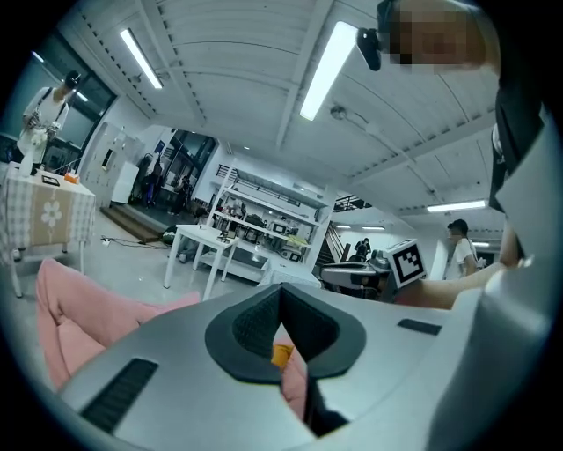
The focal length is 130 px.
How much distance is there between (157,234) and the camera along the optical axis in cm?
201.9

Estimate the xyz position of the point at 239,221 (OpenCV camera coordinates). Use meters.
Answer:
(-0.607, 0.013, 2.021)

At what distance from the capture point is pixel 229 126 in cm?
247.5

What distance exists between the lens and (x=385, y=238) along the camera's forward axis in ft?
13.411

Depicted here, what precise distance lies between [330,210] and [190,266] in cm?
271.1

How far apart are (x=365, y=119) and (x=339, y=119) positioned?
50.6cm

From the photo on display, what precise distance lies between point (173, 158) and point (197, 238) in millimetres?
4393

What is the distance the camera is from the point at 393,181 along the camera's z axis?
7.318ft

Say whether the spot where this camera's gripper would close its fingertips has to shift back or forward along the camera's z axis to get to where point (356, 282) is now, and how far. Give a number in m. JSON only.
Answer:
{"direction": "forward", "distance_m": 0.078}

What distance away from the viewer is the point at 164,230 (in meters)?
2.228

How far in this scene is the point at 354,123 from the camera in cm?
148.9

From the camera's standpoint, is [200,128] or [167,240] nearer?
[167,240]

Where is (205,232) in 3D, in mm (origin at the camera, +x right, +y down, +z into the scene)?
(-854, 133, 1433)

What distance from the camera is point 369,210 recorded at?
4.407 meters

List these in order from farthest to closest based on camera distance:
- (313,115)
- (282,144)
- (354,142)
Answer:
1. (282,144)
2. (354,142)
3. (313,115)

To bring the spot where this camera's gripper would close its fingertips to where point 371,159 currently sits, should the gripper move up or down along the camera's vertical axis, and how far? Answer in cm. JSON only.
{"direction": "up", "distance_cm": 117.0}

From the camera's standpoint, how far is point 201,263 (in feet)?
6.948

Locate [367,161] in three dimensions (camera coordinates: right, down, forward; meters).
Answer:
(1.674, -1.118, 2.122)

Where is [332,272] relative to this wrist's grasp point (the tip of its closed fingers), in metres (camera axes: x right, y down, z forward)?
(0.081, 0.032, 0.092)

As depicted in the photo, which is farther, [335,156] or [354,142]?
[335,156]

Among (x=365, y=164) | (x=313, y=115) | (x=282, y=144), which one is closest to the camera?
(x=313, y=115)

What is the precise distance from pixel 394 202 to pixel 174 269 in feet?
16.511

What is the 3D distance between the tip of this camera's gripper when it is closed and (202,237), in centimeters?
132.3

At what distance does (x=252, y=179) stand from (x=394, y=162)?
2.538 meters

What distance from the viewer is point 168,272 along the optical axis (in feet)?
3.760

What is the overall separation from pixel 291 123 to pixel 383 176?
2.117 metres
